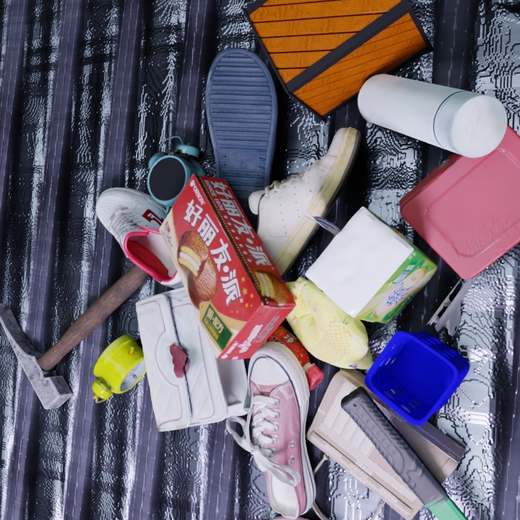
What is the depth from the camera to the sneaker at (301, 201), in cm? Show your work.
Opposite edges: (355, 128), (267, 251)
Real size across the line of sight ≈ 20.7 cm
Size in pixels = √((355 - 267)² + (251 - 128)²) = 151 px
Focal length ≈ 660 px
Distance from the camera = focal length · real size / size in pixels = 660 · 20.7 / 151 = 90.5 cm
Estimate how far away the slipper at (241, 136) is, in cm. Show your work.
Opposite edges: (241, 47), (241, 203)
Real size across the line of sight ≈ 22.6 cm
Size in pixels = 203 - 47 = 156 px
Distance from the camera = focal length · real size / size in pixels = 660 · 22.6 / 156 = 95.6 cm
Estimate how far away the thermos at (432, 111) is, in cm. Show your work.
Opposite edges: (357, 99), (505, 132)
Real size across the line of sight ≈ 17.9 cm
Size in pixels = √((505 - 357)² + (132 - 99)²) = 152 px
Distance from the camera = focal length · real size / size in pixels = 660 · 17.9 / 152 = 77.7 cm
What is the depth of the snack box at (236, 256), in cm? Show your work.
Opposite edges: (184, 185), (263, 344)
Real size across the line of sight ≈ 23.7 cm
Size in pixels = √((263 - 184)² + (344 - 185)²) = 178 px
Distance from the camera = focal length · real size / size in pixels = 660 · 23.7 / 178 = 87.9 cm
